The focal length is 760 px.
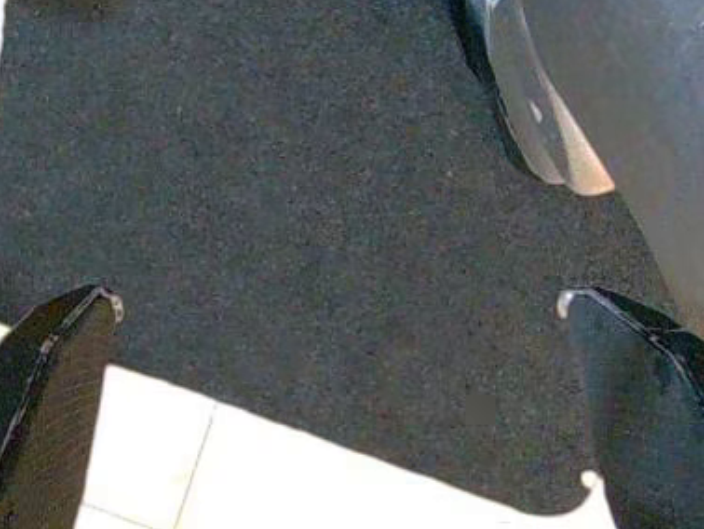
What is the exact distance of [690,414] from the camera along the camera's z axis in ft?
0.265

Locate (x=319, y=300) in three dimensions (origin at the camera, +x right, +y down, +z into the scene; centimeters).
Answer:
(-3.1, 3.2, 69.3)

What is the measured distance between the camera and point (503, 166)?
2.119 ft

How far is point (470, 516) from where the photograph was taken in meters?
0.787

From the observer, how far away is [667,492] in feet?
0.285

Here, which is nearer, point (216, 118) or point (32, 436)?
point (32, 436)

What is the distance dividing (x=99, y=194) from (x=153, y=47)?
0.457ft

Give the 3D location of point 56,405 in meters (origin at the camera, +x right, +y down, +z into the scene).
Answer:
(-0.032, 0.015, 0.081)

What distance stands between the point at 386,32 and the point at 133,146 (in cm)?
23.0

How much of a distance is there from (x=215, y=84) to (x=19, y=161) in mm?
187

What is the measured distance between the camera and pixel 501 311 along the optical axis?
0.695 m

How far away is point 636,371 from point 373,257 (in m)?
0.587

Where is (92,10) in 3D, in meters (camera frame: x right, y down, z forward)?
(-0.206, -0.202, 0.576)

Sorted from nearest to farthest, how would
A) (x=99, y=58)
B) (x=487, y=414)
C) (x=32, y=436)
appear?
(x=32, y=436) < (x=99, y=58) < (x=487, y=414)

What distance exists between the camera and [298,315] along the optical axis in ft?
2.291

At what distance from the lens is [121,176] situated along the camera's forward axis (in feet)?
2.087

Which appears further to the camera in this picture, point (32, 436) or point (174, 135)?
point (174, 135)

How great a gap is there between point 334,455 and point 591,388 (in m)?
0.670

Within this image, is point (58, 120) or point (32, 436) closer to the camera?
point (32, 436)

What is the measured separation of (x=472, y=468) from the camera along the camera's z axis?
29.90 inches

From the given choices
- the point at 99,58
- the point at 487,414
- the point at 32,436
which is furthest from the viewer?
the point at 487,414

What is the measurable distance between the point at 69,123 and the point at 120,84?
0.191ft

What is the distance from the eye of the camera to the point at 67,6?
581mm
